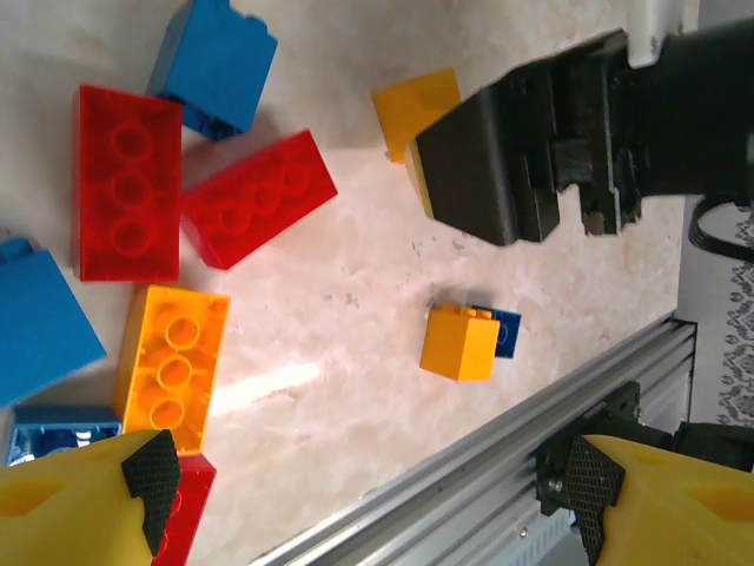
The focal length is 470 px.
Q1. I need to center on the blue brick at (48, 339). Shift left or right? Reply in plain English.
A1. From the hand's current position, the blue brick at (48, 339) is to the left.

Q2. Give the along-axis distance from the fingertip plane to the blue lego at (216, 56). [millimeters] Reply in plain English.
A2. Depth-wise, along the approach, the blue lego at (216, 56) lies in front of the fingers by 111 mm.

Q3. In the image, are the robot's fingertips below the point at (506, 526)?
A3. No.

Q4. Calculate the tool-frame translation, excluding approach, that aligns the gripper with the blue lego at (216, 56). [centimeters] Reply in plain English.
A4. The sideways and vertical offset from the gripper's axis to the blue lego at (216, 56) is 5.5 cm left and 7.4 cm up.

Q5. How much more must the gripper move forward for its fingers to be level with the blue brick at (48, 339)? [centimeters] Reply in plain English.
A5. Only counting the approach direction, the blue brick at (48, 339) is forward of the fingertip plane by 4.9 cm.

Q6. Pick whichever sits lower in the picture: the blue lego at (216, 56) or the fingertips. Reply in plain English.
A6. The fingertips are lower in the picture.

